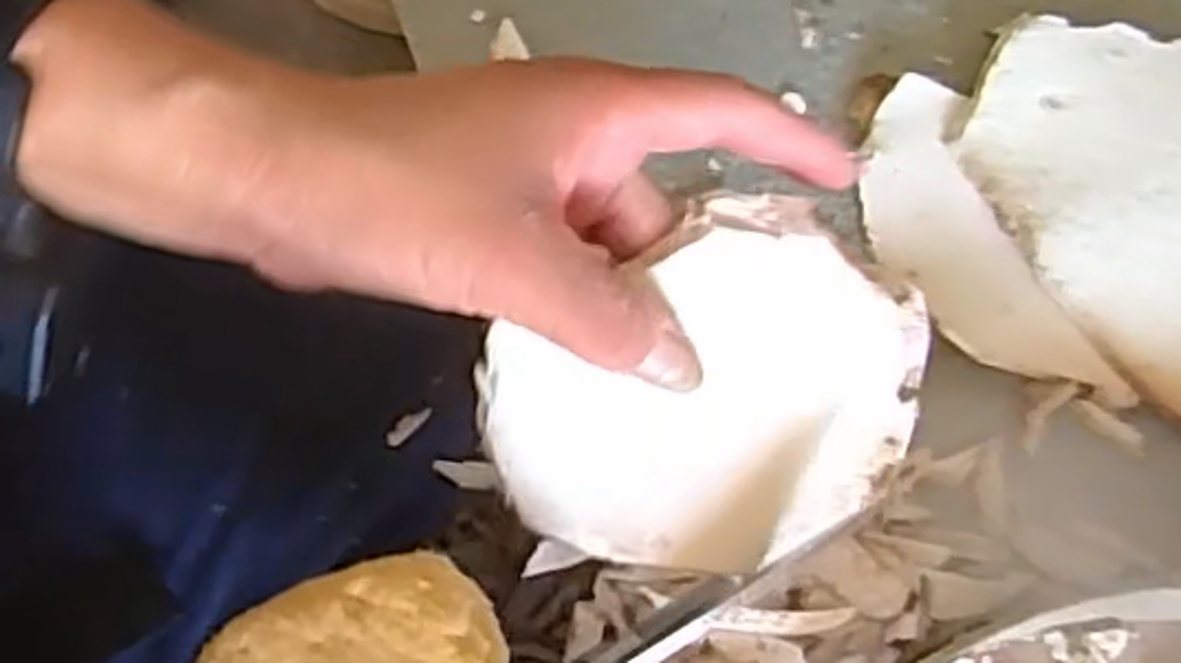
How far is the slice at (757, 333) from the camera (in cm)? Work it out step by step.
Endpoints: (475, 378), (923, 378)
Actual span ≈ 10.7 cm
Span in pixels = 923 − 475 = 448 px
Focal length ≈ 1240 px
Distance = focal length × actual span ÷ span in pixels = 1240 × 10.7 ÷ 448 = 29.6 cm
